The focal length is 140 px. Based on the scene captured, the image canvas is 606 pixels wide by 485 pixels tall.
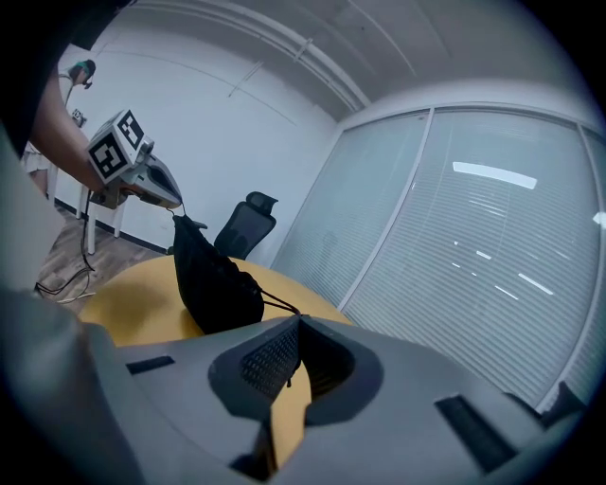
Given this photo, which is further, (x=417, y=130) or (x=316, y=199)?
(x=316, y=199)

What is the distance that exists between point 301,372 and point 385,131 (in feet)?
5.459

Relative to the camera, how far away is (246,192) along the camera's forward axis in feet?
4.868

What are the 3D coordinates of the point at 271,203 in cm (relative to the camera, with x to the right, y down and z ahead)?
(-28.9, -36.9, 124.0)

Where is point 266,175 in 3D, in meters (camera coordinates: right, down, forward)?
(-0.416, -0.774, 1.498)

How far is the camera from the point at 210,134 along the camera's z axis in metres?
1.127

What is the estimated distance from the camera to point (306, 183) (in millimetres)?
1670

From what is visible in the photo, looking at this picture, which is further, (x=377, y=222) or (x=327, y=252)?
(x=327, y=252)

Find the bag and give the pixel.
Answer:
[213, 279]

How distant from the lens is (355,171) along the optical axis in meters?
1.131

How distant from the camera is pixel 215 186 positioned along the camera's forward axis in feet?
4.387

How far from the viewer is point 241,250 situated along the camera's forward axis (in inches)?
47.13

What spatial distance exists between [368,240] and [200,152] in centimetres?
178.2

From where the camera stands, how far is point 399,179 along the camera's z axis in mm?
778

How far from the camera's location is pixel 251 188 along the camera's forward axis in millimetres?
1485

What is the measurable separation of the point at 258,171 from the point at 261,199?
0.432 m

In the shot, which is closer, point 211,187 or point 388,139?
point 388,139

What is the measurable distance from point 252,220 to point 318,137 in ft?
4.436
